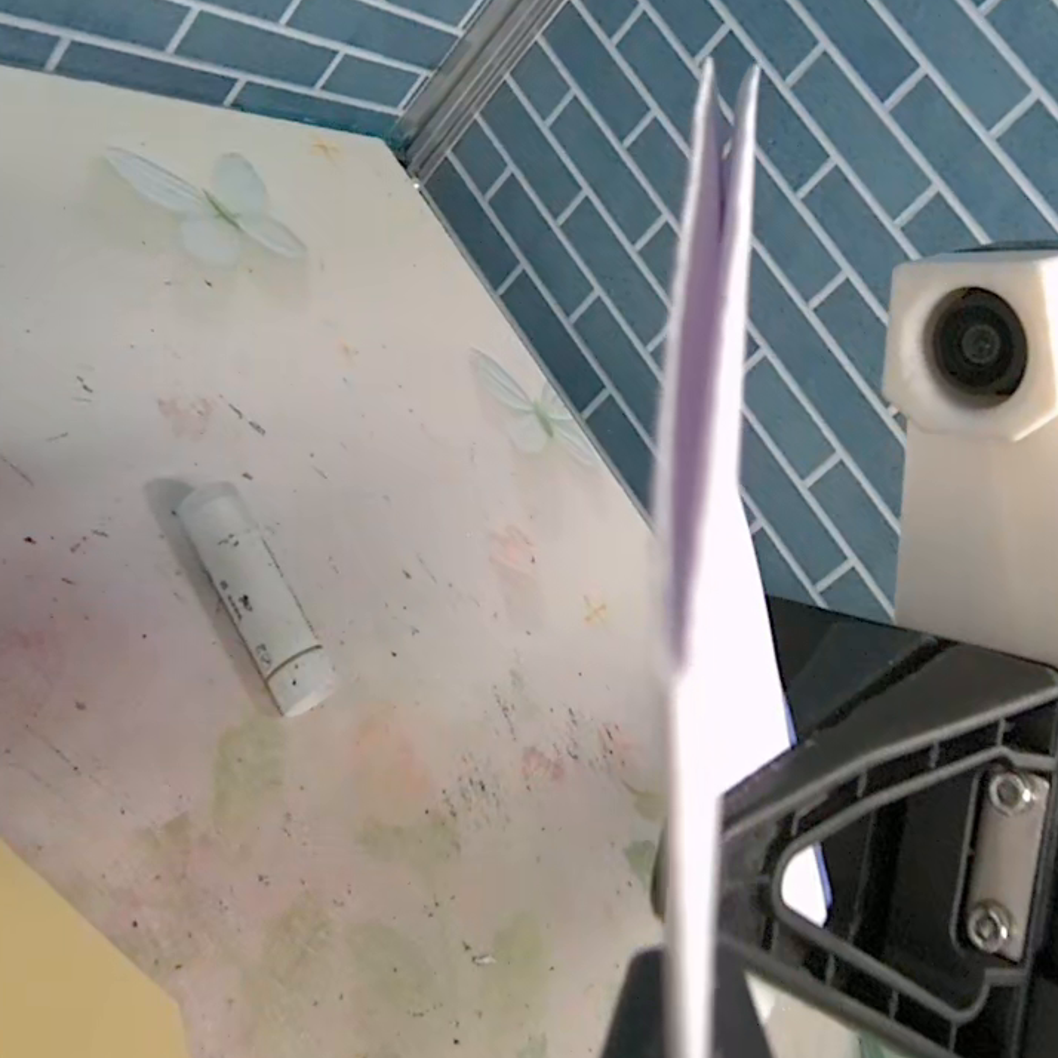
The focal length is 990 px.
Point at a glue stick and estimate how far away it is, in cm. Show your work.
Position in the image: (249, 594)
Opposite edges: (200, 488), (315, 705)
Apparent size = √((315 - 200)² + (705 - 488)²) = 246 px
Real size ≈ 10.1 cm
Depth = focal length × real size / apparent size = 990 × 10.1 / 246 = 40.6 cm
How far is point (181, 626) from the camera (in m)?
0.406
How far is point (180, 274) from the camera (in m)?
0.526
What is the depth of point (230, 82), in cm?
67.8
